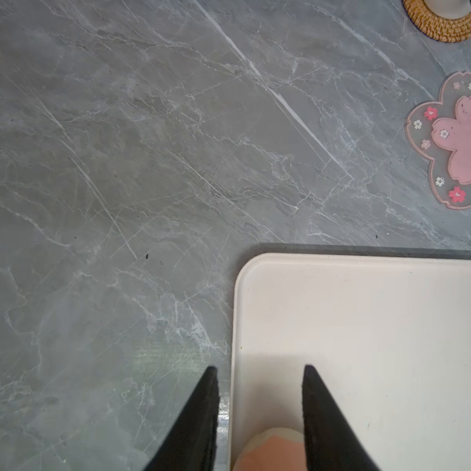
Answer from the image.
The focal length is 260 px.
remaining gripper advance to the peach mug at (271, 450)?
5.1 cm
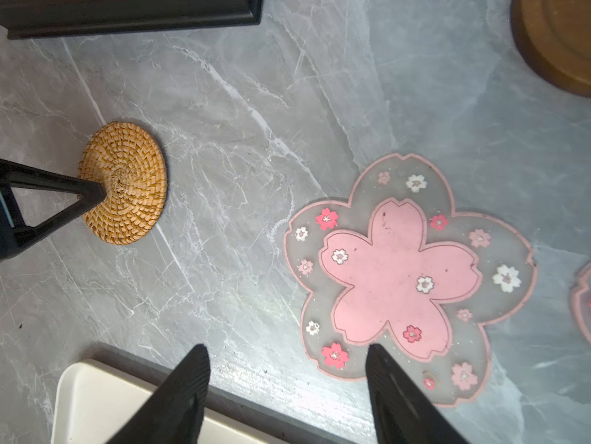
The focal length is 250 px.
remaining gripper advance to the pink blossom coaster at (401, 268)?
7.3 cm
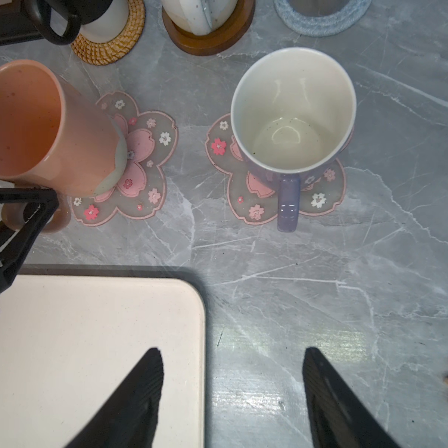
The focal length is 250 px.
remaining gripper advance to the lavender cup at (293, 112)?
20.0 cm
